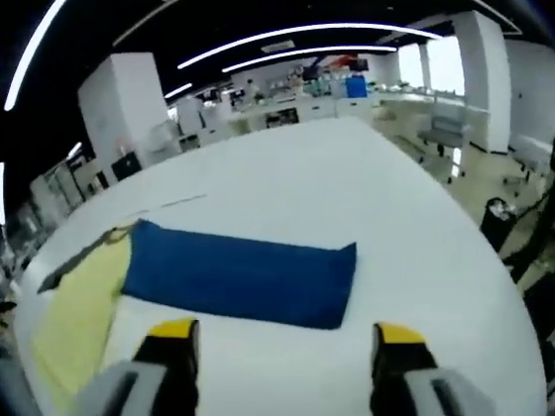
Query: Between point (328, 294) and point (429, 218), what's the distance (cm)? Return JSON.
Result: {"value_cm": 16.8}
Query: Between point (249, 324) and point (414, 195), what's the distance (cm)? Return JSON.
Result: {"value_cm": 27.7}
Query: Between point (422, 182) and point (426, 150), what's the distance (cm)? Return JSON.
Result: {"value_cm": 268.7}
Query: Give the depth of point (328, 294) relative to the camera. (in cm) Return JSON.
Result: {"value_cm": 16.8}
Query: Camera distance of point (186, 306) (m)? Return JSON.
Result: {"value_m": 0.189}
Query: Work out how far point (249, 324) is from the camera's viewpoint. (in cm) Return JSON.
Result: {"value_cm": 16.1}
